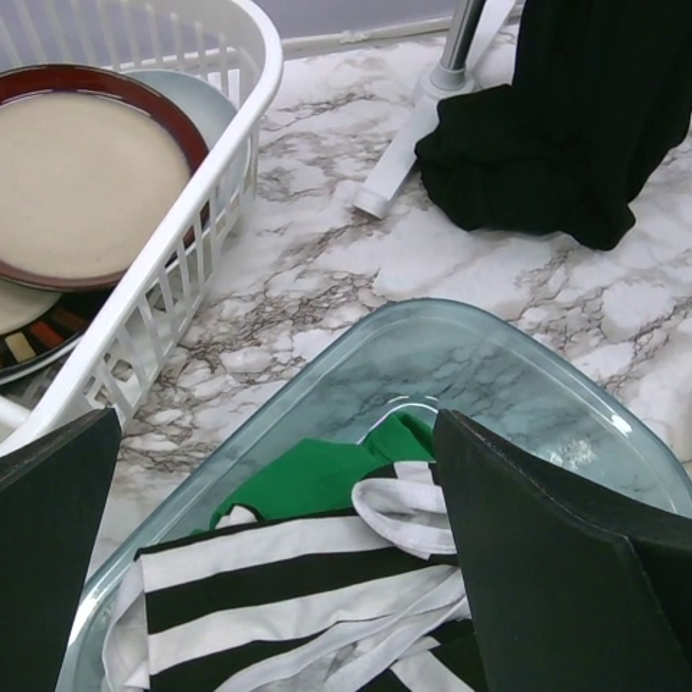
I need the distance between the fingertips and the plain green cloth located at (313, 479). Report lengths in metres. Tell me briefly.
About 0.201 m from the plain green cloth.
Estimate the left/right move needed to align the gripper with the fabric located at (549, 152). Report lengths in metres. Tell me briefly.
Should be 0.215 m to the right.
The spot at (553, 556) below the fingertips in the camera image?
Yes.
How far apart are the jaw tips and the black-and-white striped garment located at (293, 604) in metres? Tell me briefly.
0.175 m.
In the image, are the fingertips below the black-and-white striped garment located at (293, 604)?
No.
